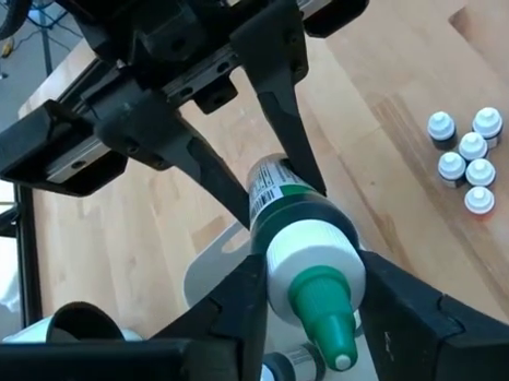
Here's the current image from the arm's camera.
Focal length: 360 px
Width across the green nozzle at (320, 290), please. 1.1 centimetres
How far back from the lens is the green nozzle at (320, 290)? 8.2 centimetres
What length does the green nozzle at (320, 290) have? 2.4 centimetres
